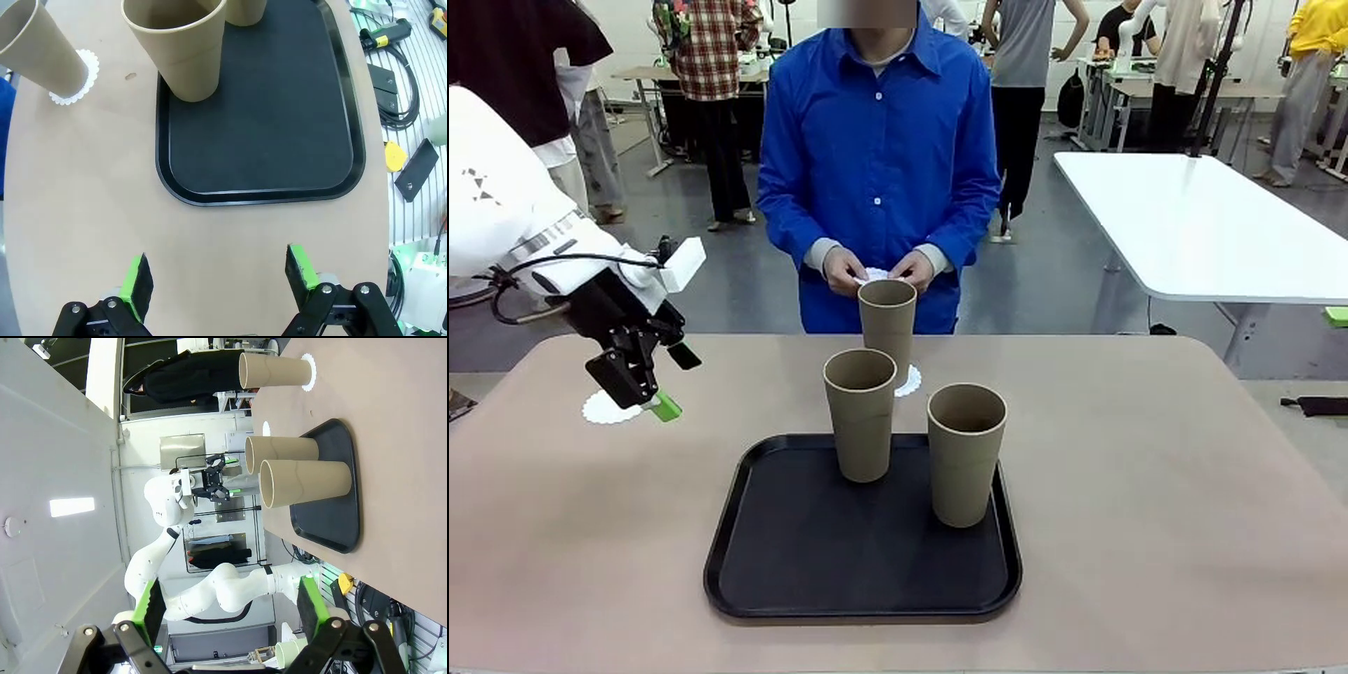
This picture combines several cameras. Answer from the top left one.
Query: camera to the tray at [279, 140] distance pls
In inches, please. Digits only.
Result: 12.0
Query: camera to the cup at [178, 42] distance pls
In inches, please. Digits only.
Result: 6.7
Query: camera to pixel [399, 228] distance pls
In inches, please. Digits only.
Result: 16.9
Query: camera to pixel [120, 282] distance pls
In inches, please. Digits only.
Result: 11.3
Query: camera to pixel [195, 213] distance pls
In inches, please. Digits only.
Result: 11.8
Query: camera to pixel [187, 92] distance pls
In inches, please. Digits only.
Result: 11.1
